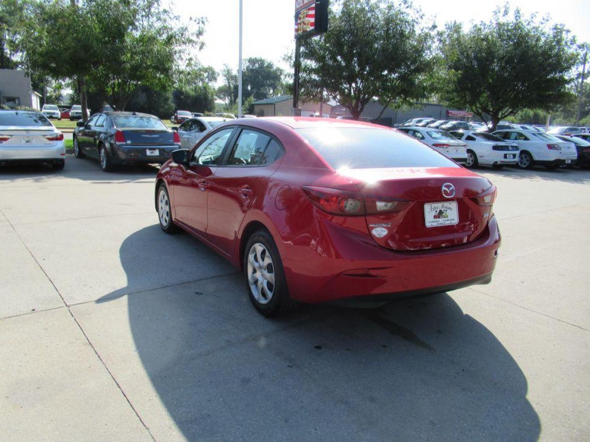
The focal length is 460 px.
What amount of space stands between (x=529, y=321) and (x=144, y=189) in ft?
25.2

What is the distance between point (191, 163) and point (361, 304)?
9.02 feet

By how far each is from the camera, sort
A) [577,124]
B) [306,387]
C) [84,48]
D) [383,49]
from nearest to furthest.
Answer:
1. [306,387]
2. [84,48]
3. [383,49]
4. [577,124]

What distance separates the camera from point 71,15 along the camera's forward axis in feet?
47.0

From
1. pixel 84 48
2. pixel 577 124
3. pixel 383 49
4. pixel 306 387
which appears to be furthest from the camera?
pixel 577 124

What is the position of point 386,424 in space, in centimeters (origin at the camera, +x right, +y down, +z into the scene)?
(50, 110, 248)

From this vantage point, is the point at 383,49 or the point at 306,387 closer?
the point at 306,387

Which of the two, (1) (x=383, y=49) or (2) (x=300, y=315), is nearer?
(2) (x=300, y=315)

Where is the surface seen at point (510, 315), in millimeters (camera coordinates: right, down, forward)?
(1841, 811, 3900)

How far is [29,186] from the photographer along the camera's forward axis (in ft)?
29.6

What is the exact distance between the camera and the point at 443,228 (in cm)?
321

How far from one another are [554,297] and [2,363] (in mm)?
4572

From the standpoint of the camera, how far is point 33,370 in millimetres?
2843

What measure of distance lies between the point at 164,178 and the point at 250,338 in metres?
3.12

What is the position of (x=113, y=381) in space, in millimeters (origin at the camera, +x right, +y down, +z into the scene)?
(-1094, 968, 2773)

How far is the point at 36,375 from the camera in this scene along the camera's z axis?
2795 mm

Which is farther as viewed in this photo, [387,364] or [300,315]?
[300,315]

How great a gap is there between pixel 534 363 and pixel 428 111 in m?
54.5

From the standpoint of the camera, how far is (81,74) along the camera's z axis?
49.8ft

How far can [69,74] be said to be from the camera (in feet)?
49.8

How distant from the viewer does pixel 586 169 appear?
20.1 meters

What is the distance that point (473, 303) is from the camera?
413 cm

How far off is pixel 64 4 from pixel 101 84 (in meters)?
3.00
